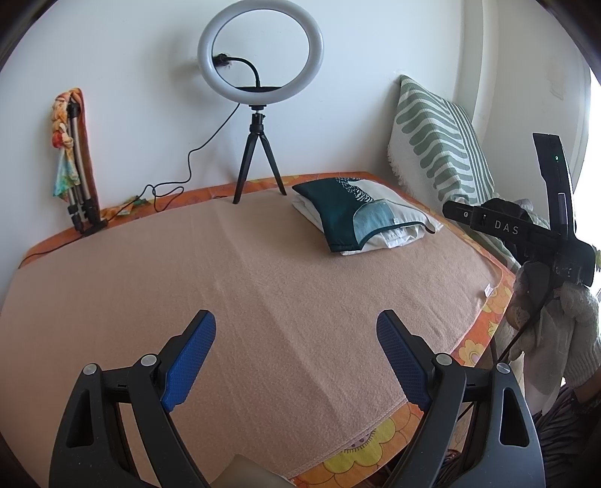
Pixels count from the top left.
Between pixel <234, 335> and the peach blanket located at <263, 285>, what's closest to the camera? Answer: Pixel <234, 335> is nearer.
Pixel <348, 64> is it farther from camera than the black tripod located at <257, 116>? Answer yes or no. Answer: yes
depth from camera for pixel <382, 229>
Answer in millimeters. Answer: It's 390 millimeters away.
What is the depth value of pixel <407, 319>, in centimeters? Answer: Roughly 28.7 centimeters from the viewpoint.
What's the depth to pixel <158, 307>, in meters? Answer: Roughly 0.258 meters from the viewpoint.
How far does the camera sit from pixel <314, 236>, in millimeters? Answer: It's roughly 422 millimeters from the lens.
